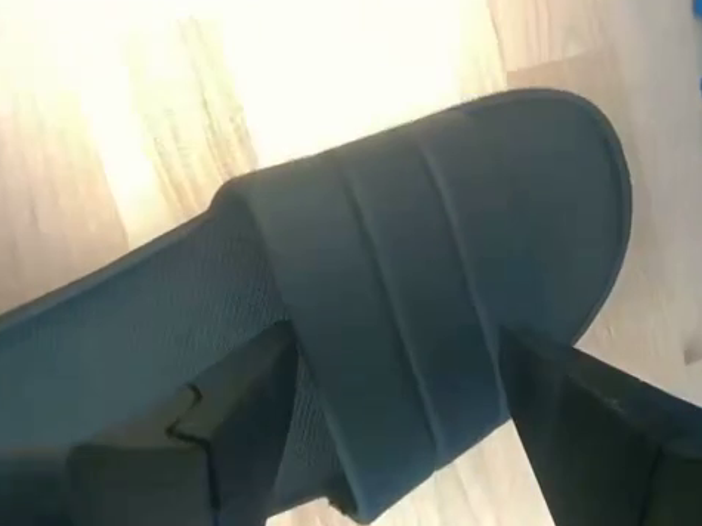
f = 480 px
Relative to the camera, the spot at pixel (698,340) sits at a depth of 18.1 cm.
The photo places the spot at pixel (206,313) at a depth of 11.9 cm.
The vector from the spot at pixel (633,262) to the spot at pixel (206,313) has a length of 15.1 cm.
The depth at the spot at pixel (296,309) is 11.2 cm.
